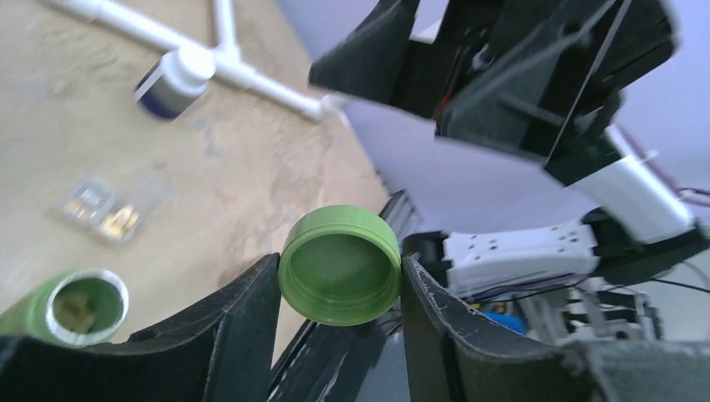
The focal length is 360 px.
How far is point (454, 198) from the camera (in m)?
0.821
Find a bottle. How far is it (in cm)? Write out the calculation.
Location: (171, 87)
Edge pixels: (150, 111), (205, 49)
Apparent size = sqrt((205 - 150)^2 + (111 - 49)^2) = 83 px
Physical size: about 9.1 cm
Depth = focal length * physical size / apparent size = 360 * 9.1 / 83 = 39.5 cm
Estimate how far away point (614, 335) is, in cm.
62.5
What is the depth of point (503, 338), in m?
0.069
